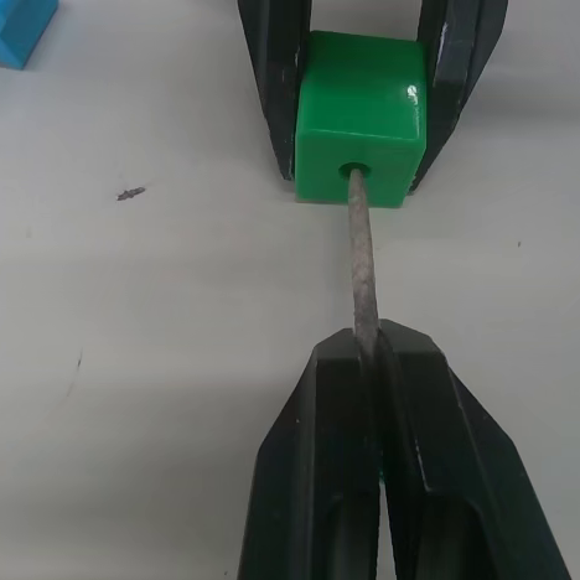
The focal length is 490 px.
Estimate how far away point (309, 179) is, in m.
0.119
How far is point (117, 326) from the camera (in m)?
0.117
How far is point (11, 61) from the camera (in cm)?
14.2
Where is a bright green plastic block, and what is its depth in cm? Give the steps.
Pixel: (363, 86)
Endpoints: (297, 115), (425, 125)
Apparent size = sqrt((425 - 297)^2 + (125 - 115)^2) = 128 px
True size: about 2.8 cm
Depth = focal length * true size / apparent size = 490 * 2.8 / 128 = 10.7 cm
